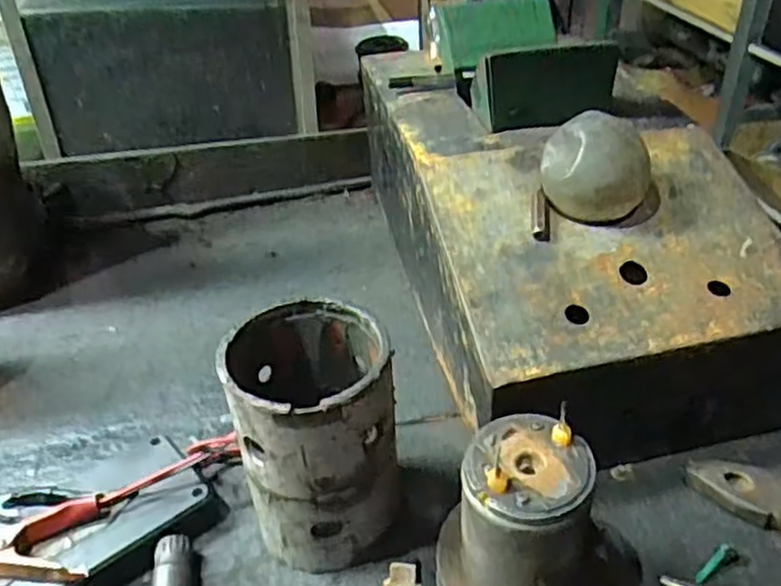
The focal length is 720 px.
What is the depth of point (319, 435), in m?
0.287
